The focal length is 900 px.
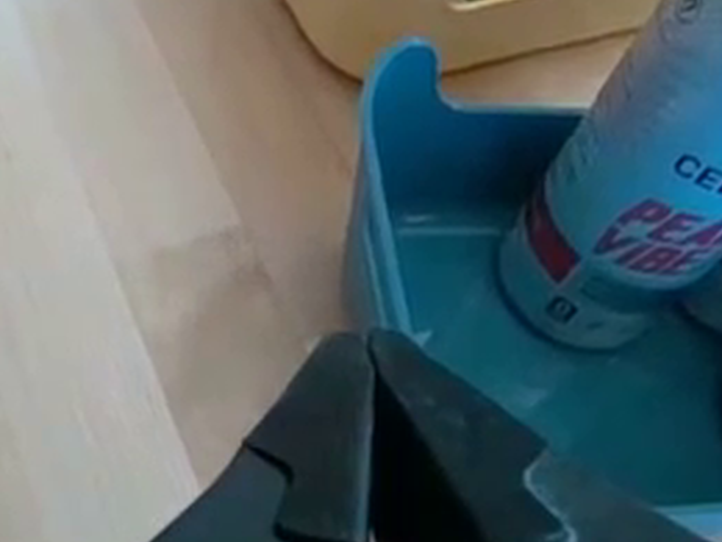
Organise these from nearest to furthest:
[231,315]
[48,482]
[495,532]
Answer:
[495,532], [48,482], [231,315]

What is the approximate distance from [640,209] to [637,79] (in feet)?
0.120

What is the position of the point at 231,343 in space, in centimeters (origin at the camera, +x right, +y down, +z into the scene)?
(-4.2, 2.3, 28.9)

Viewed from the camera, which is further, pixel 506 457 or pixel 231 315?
pixel 231 315

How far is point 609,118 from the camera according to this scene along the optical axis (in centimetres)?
25.3

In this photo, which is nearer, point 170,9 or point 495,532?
point 495,532

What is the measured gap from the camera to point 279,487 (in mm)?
69

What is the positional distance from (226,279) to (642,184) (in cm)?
13.4

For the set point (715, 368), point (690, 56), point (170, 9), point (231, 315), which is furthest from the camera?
point (170, 9)

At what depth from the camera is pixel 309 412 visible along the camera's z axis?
84 millimetres

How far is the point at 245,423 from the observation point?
277 millimetres

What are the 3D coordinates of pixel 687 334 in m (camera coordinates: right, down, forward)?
(0.114, 0.022, 0.329)

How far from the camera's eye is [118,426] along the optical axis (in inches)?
10.48

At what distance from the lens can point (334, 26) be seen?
339 mm

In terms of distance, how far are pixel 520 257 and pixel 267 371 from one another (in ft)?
0.298

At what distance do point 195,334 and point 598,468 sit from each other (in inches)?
5.28

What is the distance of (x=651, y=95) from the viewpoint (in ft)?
0.777

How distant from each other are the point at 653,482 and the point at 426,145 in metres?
0.129

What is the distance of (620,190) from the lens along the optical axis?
25.6cm

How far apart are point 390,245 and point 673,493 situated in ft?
0.443

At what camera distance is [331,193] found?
0.330 metres

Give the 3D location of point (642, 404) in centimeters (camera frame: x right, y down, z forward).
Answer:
(9.3, 4.4, 31.1)

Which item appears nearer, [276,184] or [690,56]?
[690,56]
